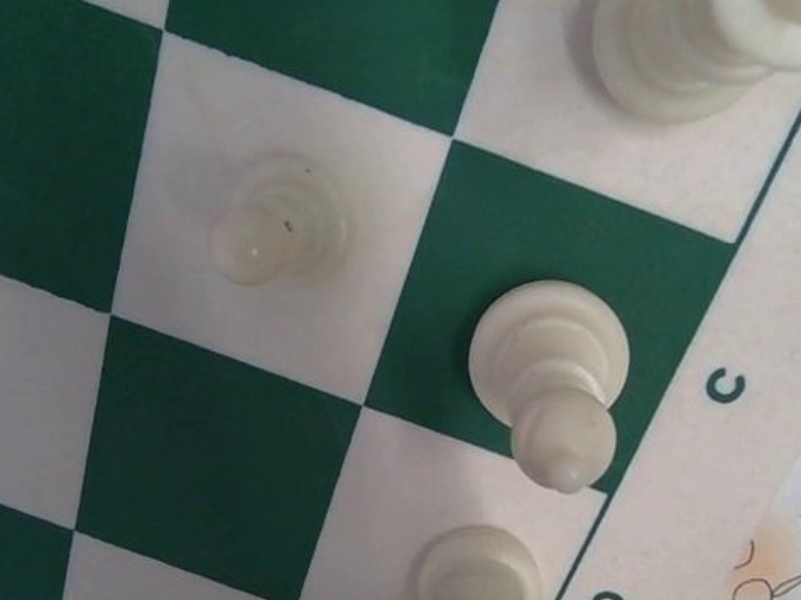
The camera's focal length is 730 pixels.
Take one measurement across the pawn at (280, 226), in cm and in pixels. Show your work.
Actual size ≈ 1.5 cm
Edges: (231, 199), (341, 259)
Size in pixels = sqrt((341 - 231)^2 + (259 - 199)^2) = 125 px
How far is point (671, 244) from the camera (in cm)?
9.0
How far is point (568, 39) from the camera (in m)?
0.083
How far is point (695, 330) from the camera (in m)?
0.094
